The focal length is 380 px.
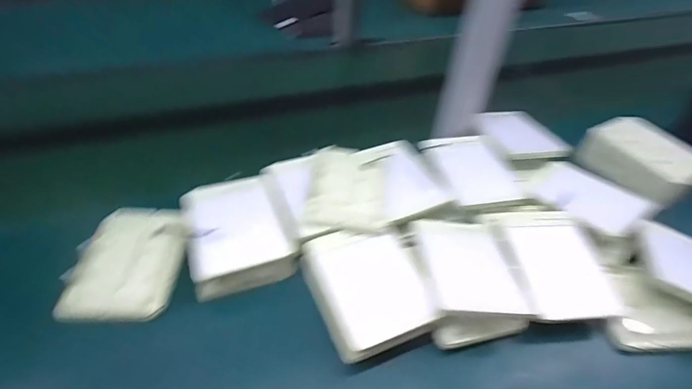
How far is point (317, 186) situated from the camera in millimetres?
466

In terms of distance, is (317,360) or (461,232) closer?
(317,360)

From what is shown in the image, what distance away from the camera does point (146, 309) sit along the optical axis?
0.393 metres

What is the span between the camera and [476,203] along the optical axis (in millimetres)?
492

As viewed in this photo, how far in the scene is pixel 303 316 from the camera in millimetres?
412

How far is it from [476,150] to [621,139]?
0.679ft

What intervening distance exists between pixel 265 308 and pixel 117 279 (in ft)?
0.523

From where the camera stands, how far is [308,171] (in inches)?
19.30

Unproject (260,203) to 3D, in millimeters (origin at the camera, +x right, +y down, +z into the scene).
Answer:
(-103, 10, 465)

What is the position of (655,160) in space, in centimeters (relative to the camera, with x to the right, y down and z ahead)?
(43.0, -4.8, 53.5)

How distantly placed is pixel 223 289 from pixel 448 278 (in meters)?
0.243

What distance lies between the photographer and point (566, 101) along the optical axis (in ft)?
2.706

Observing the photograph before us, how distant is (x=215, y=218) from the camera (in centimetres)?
43.1

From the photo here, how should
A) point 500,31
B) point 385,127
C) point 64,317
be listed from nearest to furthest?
point 64,317, point 500,31, point 385,127

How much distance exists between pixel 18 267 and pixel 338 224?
0.376 m

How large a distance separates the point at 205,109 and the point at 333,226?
448 millimetres

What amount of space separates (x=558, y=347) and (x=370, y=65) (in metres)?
0.724

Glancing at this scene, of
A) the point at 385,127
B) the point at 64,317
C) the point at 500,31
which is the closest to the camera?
the point at 64,317

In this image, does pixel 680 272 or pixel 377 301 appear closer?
pixel 377 301

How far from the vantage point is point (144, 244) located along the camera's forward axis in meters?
0.440

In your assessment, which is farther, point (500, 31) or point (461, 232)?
point (500, 31)

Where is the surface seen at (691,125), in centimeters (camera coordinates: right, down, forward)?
(58.8, -11.7, 65.3)

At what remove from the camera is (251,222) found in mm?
441
